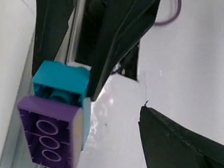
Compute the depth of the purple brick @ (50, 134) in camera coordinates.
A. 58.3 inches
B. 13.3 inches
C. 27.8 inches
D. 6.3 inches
D
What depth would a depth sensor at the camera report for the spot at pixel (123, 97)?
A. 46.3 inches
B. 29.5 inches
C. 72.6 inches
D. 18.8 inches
D
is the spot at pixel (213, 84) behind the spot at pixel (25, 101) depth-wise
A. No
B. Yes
B
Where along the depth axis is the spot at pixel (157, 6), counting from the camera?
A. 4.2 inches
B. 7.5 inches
B
